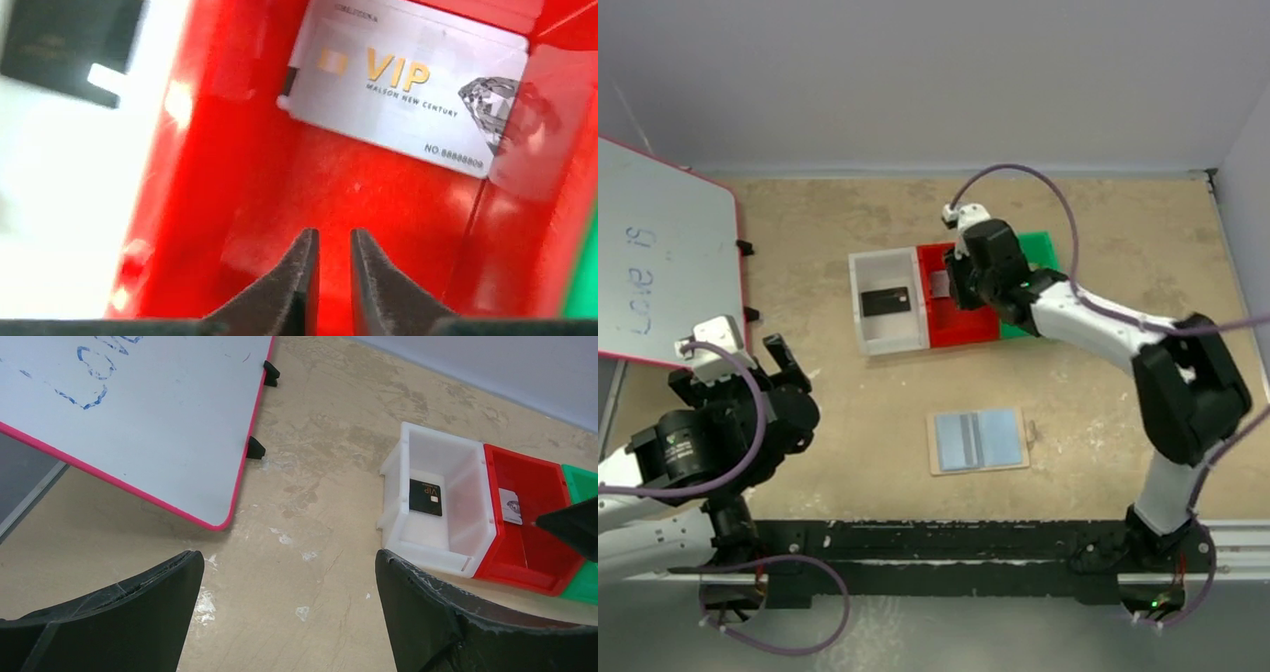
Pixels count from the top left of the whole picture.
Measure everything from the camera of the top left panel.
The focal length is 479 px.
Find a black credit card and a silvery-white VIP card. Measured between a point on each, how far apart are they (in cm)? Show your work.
Black credit card: pixel (67, 28), depth ~ 20.0 cm
Silvery-white VIP card: pixel (407, 77), depth ~ 19.3 cm
Gap in the image plane ~ 14.4 cm
Depth gap = 20.0 - 19.3 = 0.7 cm
Total distance = sqrt(gap in the image plane**2 + depth gap**2) = sqrt(14.4**2 + 0.7**2) = 14.4 cm
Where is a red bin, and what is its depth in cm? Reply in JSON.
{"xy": [228, 193], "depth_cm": 18.0}
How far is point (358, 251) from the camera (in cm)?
12.1
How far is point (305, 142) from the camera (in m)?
0.200
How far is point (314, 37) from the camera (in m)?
0.193
